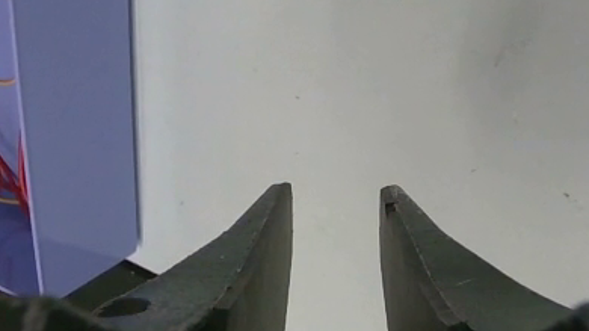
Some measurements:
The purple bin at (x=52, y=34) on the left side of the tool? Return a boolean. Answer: true
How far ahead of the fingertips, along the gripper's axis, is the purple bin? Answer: 13.0 centimetres
